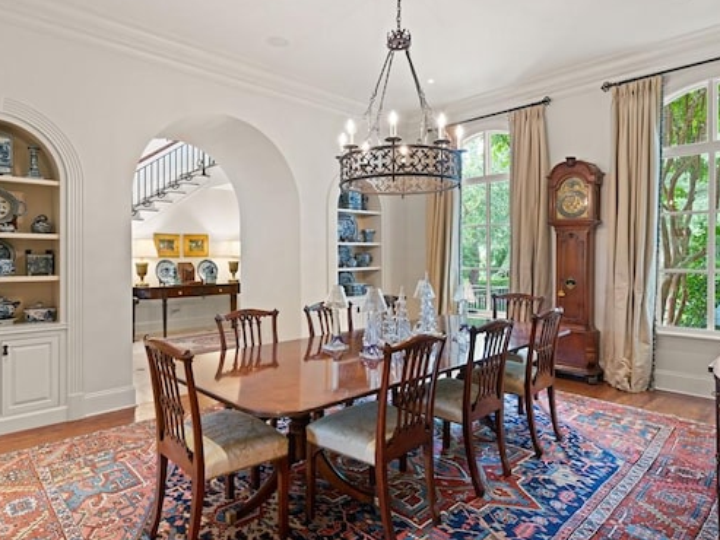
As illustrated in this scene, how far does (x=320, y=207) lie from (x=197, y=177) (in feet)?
13.3

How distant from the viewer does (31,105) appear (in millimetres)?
3507

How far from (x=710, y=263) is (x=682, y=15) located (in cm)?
216

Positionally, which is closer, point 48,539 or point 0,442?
point 48,539

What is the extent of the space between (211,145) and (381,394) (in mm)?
4299

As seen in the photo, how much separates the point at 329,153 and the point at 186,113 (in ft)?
6.17

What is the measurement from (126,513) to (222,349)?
103 cm

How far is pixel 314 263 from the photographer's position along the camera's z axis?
5.68 m

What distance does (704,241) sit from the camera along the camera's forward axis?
4.68m

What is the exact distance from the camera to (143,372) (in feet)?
17.6

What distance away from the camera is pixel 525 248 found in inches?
215

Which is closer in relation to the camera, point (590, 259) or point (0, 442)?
point (0, 442)

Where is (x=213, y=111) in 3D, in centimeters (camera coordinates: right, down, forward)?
(-142, -154, 462)

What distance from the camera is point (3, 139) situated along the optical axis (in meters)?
3.50

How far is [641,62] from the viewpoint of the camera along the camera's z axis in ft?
15.6

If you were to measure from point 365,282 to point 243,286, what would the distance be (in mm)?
1711

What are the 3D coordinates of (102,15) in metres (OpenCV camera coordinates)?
(-2.01, -1.99, 3.67)

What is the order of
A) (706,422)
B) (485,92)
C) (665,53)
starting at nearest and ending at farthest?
(706,422) < (665,53) < (485,92)

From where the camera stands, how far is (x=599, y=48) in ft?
15.2

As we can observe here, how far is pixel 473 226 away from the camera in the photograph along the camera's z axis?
6.26m

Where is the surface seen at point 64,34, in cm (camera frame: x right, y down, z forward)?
(-230, -184, 363)

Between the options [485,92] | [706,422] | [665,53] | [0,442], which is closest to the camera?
[0,442]
